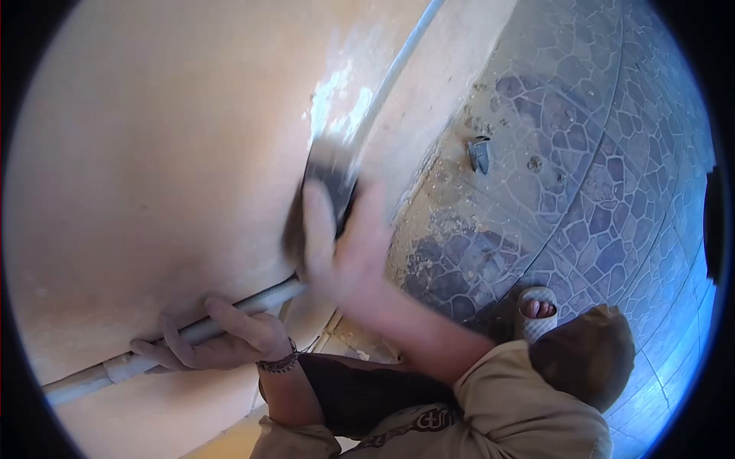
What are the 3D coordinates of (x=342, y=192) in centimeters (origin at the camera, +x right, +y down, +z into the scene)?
(-1.5, -2.4, 17.0)

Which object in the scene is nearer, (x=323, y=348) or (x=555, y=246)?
(x=555, y=246)

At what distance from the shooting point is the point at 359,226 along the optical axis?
0.571 feet

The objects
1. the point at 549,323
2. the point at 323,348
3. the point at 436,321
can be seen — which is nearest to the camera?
the point at 436,321

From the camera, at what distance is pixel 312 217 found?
7.01 inches

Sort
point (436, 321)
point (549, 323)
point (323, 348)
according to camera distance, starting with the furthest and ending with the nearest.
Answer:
point (323, 348) → point (549, 323) → point (436, 321)

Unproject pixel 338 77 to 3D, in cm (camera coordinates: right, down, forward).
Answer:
(-1.8, -10.7, 14.6)

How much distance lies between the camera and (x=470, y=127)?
0.411m

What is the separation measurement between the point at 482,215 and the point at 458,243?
7.9 centimetres

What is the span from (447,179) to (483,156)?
3.60 inches

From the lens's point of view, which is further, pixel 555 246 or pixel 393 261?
pixel 393 261

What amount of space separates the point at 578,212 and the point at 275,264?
547 mm

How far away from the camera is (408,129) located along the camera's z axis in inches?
11.85

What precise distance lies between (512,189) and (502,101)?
0.610 ft

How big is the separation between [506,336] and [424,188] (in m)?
0.413

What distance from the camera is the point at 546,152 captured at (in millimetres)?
345

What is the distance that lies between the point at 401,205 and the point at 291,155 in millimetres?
367

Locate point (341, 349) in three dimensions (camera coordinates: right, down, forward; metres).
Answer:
(-0.069, 0.407, 0.696)

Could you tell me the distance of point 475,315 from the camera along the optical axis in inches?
18.67

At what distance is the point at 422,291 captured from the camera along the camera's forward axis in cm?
53.3

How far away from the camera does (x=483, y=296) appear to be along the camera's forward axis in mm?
461

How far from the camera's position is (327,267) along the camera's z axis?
17.9cm

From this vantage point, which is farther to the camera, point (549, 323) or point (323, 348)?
point (323, 348)
